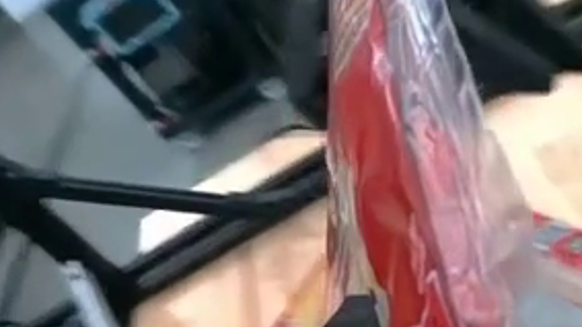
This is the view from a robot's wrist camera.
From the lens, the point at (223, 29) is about 2.772 metres away.
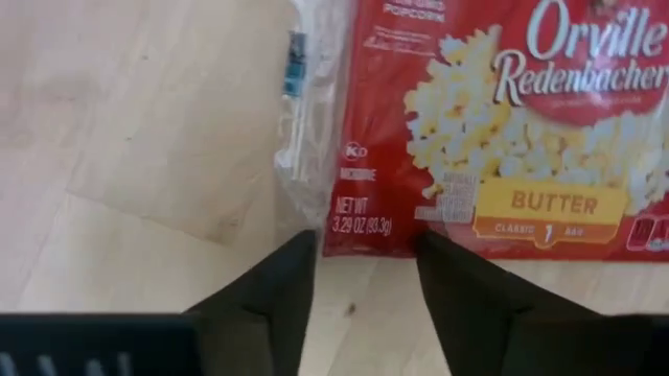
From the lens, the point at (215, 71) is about 0.092 metres away.
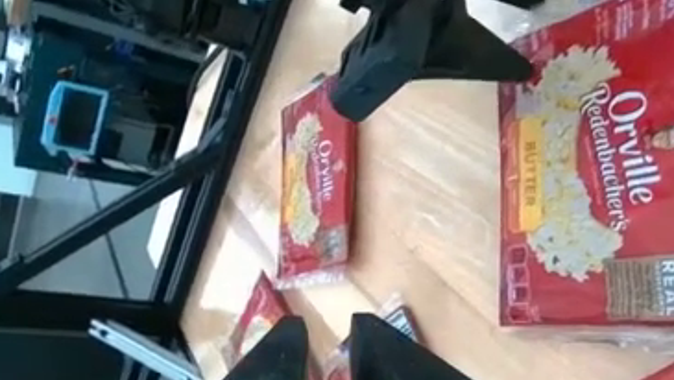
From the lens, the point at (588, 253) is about 0.290 metres away.
